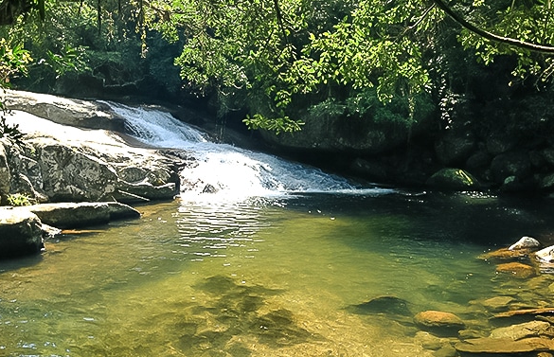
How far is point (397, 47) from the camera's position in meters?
8.08

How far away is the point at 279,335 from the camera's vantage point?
5349mm

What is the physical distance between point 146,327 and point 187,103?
84.0ft

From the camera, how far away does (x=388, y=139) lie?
20.5 meters

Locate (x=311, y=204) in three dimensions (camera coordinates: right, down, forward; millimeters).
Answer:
(1101, 824, 15005)

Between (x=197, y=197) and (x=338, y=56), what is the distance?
30.8 feet

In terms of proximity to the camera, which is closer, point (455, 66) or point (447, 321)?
point (447, 321)

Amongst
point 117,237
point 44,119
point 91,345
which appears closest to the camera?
point 91,345

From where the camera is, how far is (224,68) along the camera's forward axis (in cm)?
875

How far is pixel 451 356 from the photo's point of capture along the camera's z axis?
4.88 m

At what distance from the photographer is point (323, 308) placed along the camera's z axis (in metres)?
6.19

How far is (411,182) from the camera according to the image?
20806mm

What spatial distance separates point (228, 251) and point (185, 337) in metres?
3.80

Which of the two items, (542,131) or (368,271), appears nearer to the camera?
(368,271)

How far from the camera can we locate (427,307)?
6.29m

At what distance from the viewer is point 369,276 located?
7.63m

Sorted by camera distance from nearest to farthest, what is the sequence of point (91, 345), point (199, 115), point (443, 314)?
point (91, 345) < point (443, 314) < point (199, 115)

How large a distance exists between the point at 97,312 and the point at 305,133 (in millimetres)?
16221

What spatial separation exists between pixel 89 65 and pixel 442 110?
19611 millimetres

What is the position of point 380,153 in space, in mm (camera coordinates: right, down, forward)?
(4776, -1140, 21465)

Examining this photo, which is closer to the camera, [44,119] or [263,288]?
[263,288]

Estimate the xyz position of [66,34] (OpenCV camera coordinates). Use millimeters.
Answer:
(-9814, -6722, 21763)

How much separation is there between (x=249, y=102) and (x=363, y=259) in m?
15.1
